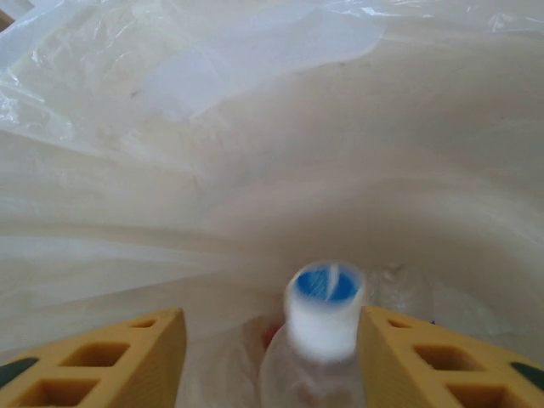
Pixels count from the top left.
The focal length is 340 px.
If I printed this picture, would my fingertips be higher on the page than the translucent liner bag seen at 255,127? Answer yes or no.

No

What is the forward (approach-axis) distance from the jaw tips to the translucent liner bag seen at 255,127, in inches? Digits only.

3.1

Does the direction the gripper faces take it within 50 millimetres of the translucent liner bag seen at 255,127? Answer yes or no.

Yes

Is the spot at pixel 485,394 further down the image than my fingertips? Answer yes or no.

Yes

